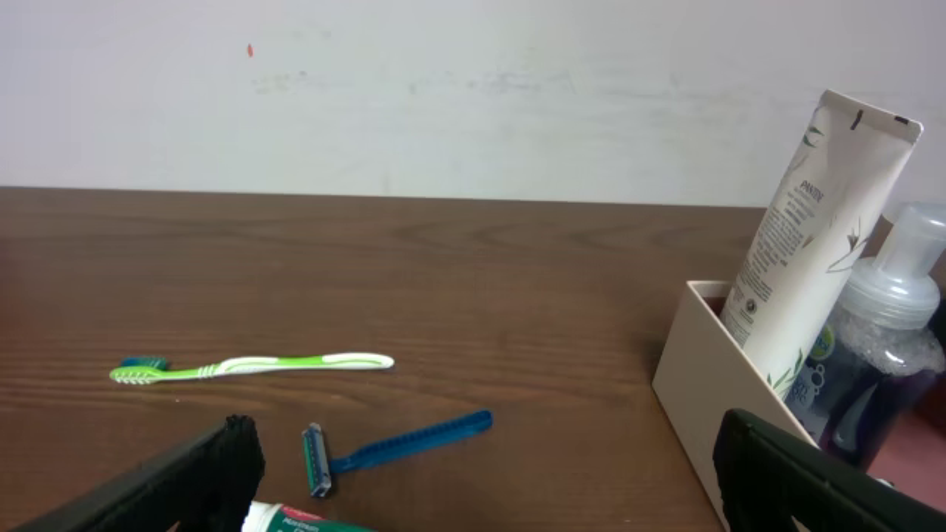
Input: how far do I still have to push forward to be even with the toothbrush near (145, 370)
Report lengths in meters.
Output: 0.193 m
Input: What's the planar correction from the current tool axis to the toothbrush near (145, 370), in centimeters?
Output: Left 23.0 cm; down 13.7 cm
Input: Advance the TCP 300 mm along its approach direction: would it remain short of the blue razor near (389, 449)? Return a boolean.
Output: False
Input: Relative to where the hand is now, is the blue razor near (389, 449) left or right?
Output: Left
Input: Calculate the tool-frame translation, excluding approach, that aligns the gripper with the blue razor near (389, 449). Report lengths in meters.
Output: Left 0.052 m; down 0.154 m
